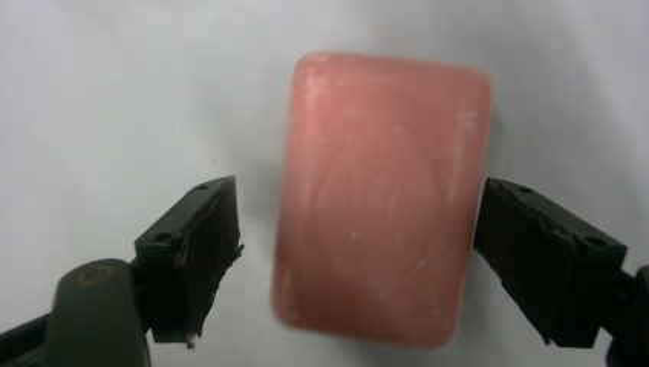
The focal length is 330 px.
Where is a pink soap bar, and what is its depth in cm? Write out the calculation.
Pixel: (391, 115)
Endpoints: (367, 338), (395, 60)
Apparent size = sqrt((395 - 367)^2 + (338 - 60)^2) = 279 px
Actual size: about 7.6 cm
Distance from the camera = focal length * actual size / apparent size = 330 * 7.6 / 279 = 9.0 cm
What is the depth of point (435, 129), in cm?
8.4
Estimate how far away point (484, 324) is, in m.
0.119
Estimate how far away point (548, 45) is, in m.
0.108
